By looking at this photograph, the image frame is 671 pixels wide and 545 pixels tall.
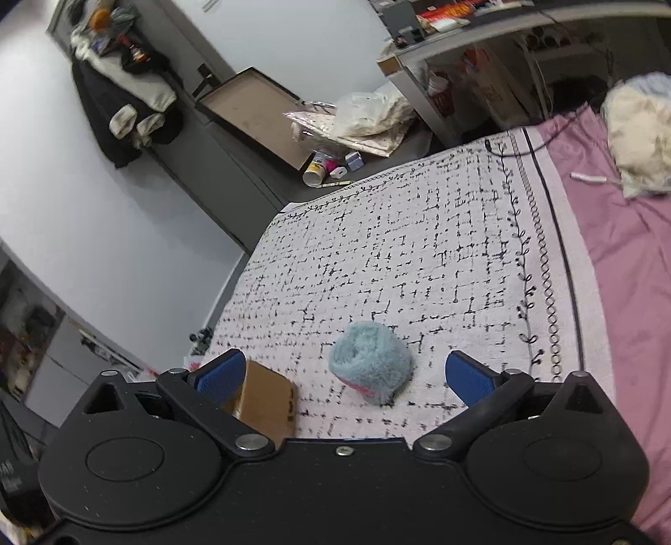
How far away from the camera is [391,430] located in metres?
0.307

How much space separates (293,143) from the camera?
3.139 feet

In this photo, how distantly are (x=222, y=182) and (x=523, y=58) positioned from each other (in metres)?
1.464

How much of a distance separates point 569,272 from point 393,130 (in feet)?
2.191

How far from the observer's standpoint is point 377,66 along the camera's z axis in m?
0.900

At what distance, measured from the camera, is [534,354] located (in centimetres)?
27.0

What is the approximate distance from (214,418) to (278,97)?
1.208m

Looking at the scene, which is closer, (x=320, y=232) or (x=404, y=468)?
(x=404, y=468)

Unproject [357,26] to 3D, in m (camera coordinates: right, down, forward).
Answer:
(0.045, -0.824, 0.789)

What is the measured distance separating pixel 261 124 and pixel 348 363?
0.868m

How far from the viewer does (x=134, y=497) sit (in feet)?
0.108

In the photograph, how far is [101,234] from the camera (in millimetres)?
1178

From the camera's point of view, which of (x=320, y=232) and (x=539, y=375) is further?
(x=320, y=232)

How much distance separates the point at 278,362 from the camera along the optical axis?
492 mm

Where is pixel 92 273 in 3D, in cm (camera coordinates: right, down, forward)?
(-118.7, -1.0, 112.5)

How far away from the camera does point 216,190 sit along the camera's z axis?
5.158 ft

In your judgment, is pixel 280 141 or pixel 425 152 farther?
pixel 280 141

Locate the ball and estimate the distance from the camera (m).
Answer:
(369, 360), 0.313 m

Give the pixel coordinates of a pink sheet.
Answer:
(629,273)
